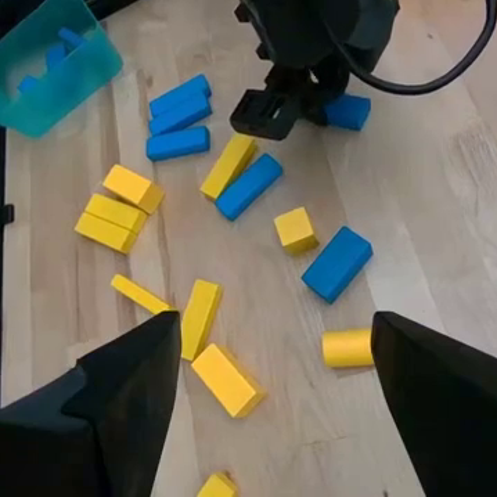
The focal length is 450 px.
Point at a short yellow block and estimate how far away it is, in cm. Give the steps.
Pixel: (125, 183)
Edges: (108, 173), (159, 203)
Size in pixels = √((159 − 108)² + (203 − 173)²) = 59 px
Physical size ≈ 6.9 cm
Depth = focal length × physical size / size in pixels = 450 × 6.9 / 59 = 52.6 cm
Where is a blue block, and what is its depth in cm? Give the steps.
Pixel: (341, 260)
Edges: (315, 291), (359, 237)
Size in pixels = √((359 − 315)² + (291 − 237)²) = 70 px
Physical size ≈ 5.9 cm
Depth = focal length × physical size / size in pixels = 450 × 5.9 / 70 = 37.9 cm
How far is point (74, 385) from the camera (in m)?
0.067
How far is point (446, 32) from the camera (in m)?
0.444
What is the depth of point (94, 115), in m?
0.588
